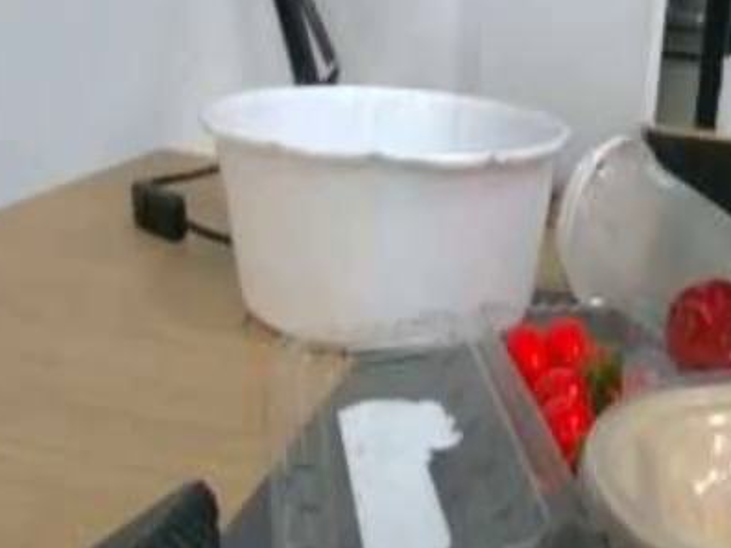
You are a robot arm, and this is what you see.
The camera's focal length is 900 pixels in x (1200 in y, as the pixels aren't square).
Operator: I'd like the distance from the camera to the point at (287, 152). I need it in centimeters. Number only.
Robot: 46.6
Operator: Please report the distance between the lens and the point at (305, 499). I need it in centimeters. Number only.
Robot: 35.6
Operator: Please determine whether the point at (717, 539) is closer to the camera than the point at (726, 141). (yes/no)
Robot: yes
